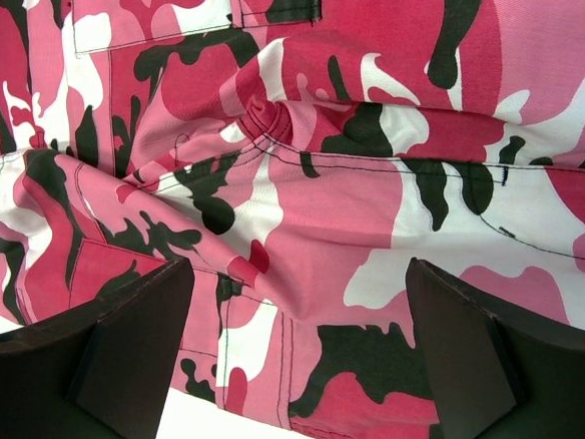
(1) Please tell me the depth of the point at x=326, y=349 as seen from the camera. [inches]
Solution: Approx. 9.6 inches.
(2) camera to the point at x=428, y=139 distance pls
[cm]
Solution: Approx. 20.7 centimetres.
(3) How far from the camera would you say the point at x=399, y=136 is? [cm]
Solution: Approx. 21.0 centimetres.
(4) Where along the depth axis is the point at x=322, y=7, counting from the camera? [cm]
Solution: Approx. 22.8 centimetres.
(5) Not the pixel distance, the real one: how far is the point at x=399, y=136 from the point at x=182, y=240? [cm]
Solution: Approx. 15.8 centimetres.
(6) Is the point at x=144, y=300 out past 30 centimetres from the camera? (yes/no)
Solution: No.
